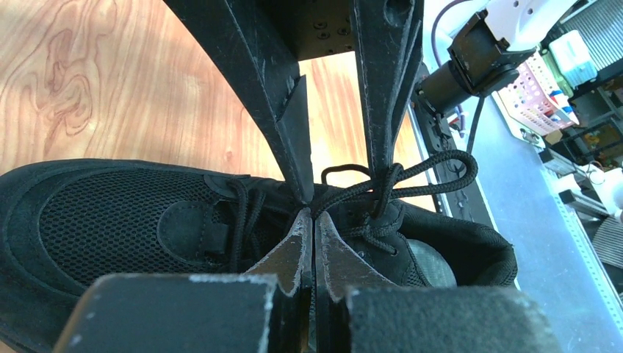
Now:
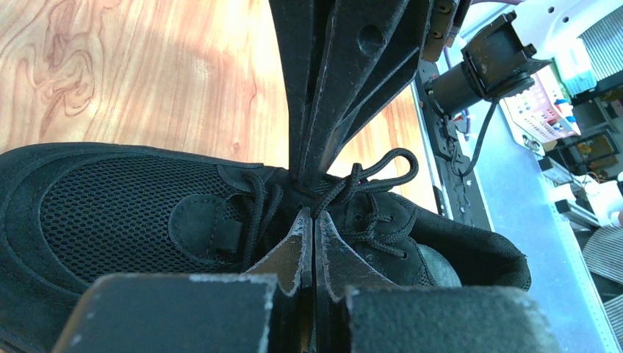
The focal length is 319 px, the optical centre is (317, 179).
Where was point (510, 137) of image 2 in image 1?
[508, 132]
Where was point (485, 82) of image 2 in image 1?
[471, 78]
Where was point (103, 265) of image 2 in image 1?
[99, 270]
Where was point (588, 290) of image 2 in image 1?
[600, 279]
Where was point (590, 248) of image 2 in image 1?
[600, 238]
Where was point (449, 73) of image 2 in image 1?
[438, 73]
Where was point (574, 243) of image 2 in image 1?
[582, 233]
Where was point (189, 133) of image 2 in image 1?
[184, 144]
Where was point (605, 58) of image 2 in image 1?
[604, 48]
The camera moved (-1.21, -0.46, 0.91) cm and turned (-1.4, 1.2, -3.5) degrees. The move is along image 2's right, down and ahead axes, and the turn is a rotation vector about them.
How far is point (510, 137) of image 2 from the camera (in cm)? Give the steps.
In image 1: (508, 132)
Lens distortion: small
Without the rotation = (508, 132) rotated by (1.4, -1.2, 3.5) degrees = (502, 136)
Shift in x = 502 − 510 = -8 px, too small to triangulate
Depth by eye ≈ 69.8 cm
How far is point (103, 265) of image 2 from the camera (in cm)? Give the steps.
In image 1: (99, 270)
Lens distortion: small
Without the rotation = (99, 270) rotated by (1.4, -1.2, 3.5) degrees = (85, 249)
Shift in x = 85 − 103 = -18 px
Pixels from centre = 85 − 317 = -232 px
Depth = (focal length × move right − pixels from centre × move ahead) / shift = (319 × (-1.21) − (-232) × 0.91) / (-18) = (-385.99 − (-211.12)) / (-18) = -174.87 / (-18) = 9.7 cm
